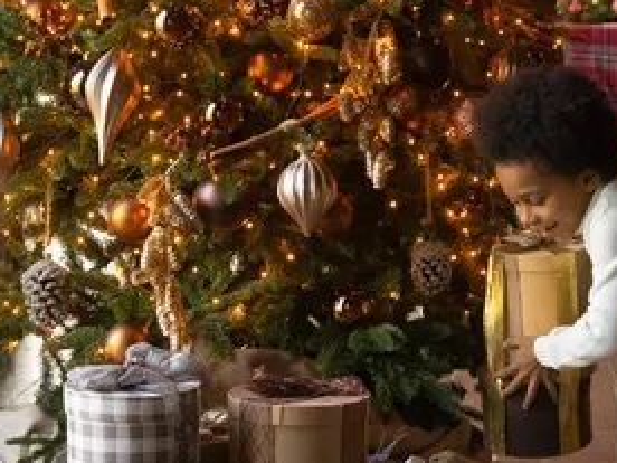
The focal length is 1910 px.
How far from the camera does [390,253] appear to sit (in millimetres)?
3763

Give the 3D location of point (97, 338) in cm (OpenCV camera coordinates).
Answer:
(-41, 21, 373)

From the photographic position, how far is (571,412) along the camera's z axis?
11.3 ft

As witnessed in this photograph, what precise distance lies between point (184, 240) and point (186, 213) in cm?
8

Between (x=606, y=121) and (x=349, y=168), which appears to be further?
(x=349, y=168)

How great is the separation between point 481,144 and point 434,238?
60 cm

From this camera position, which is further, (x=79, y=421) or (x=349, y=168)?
(x=349, y=168)

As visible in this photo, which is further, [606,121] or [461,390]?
[461,390]

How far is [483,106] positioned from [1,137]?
3.17 feet

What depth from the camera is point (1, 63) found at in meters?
3.68

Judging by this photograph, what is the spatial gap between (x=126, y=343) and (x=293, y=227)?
1.28 feet

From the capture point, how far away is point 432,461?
3284mm

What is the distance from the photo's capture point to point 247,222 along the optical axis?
11.8ft

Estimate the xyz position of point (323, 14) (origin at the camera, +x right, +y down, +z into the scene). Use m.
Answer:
(0.03, -0.39, 3.45)

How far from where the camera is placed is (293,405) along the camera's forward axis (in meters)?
3.15

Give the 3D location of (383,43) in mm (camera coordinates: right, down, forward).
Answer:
(137, -343, 3489)

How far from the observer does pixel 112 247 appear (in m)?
3.74

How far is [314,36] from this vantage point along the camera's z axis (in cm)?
349

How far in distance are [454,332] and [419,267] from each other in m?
0.21

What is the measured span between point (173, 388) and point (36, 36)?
34.2 inches

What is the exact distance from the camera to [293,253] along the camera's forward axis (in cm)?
368
